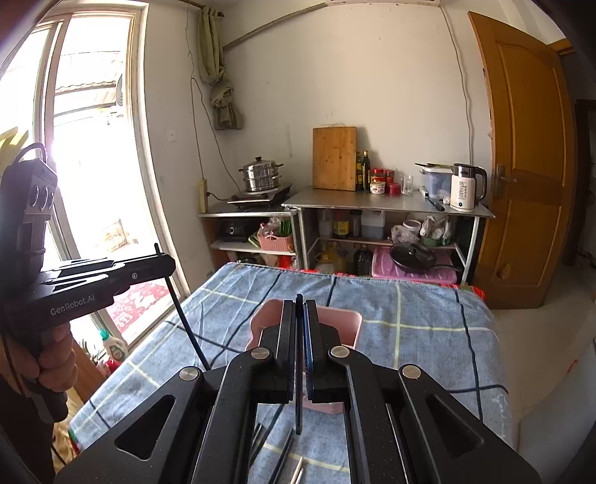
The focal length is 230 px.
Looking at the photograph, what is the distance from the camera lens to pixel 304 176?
1.650 metres

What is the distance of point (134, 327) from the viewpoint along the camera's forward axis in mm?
1239

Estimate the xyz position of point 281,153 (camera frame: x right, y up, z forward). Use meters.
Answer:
(-0.116, 0.734, 1.629)

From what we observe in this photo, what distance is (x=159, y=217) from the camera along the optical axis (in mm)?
1283

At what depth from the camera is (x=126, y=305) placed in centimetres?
164.3

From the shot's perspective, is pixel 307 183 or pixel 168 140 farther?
pixel 307 183

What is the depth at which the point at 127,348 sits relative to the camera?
1.012 metres

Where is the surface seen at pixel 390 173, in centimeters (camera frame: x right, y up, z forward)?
(62.6, 51.1, 138.4)

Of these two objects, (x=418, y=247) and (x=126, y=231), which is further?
(x=126, y=231)

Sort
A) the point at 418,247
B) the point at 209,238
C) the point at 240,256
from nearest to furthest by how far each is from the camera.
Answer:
the point at 418,247 → the point at 209,238 → the point at 240,256

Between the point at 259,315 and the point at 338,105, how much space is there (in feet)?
4.962

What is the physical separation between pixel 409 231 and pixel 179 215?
151.0 centimetres

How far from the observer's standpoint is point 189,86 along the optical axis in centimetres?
116.4

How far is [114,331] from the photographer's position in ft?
3.142

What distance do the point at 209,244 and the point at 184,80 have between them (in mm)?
1241

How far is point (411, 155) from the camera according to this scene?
4.251ft

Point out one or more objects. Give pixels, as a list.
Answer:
- pink utensil holder (341,324)

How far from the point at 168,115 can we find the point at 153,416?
1.604m
